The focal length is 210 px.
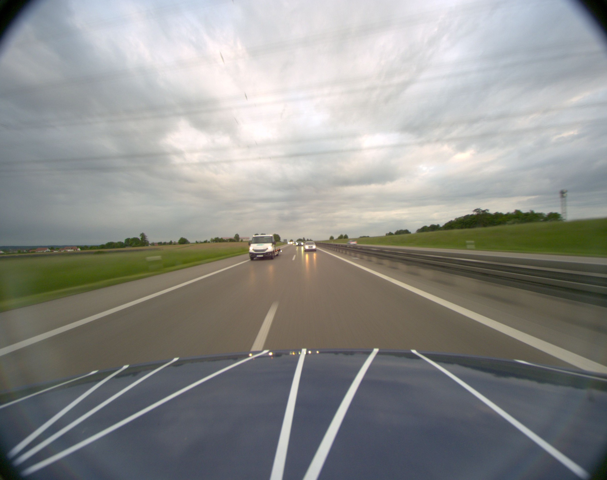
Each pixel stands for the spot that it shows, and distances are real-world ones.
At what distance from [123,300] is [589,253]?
94.7 ft

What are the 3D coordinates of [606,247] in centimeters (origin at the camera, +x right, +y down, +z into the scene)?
(2319, 41, 1640)

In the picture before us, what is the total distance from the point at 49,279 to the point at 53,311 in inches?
201

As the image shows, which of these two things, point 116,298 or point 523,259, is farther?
point 523,259

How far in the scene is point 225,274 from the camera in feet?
36.4

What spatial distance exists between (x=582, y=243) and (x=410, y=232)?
1913 inches

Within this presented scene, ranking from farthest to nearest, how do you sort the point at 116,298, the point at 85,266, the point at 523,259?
the point at 523,259 > the point at 85,266 > the point at 116,298

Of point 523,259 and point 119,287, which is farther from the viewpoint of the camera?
point 523,259

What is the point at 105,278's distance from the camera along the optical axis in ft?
35.0

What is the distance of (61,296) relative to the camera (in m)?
7.14

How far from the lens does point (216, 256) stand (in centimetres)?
2454

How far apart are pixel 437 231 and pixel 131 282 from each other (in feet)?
178

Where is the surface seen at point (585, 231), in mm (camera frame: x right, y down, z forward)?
(26557, -1064, 20133)

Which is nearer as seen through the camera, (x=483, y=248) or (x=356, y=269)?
(x=356, y=269)

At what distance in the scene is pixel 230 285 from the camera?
835 centimetres

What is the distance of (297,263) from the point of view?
49.4 ft

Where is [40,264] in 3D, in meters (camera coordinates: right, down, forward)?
(-13.36, 1.10, 10.77)

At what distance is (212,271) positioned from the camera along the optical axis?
12.6m

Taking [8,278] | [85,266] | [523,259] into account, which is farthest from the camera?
[523,259]

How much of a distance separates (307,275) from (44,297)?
10037 mm

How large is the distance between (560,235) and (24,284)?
38975 millimetres

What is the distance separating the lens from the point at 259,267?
44.5ft

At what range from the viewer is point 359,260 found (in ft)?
54.3
